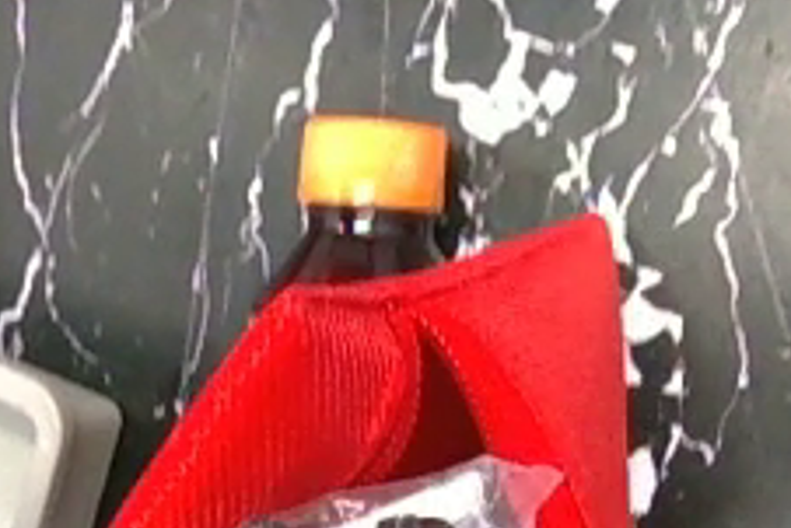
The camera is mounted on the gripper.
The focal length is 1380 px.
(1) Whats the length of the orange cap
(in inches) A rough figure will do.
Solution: approx. 1 inch
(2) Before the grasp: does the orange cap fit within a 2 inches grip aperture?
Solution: yes
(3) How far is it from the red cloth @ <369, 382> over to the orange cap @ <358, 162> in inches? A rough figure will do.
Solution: approx. 4 inches
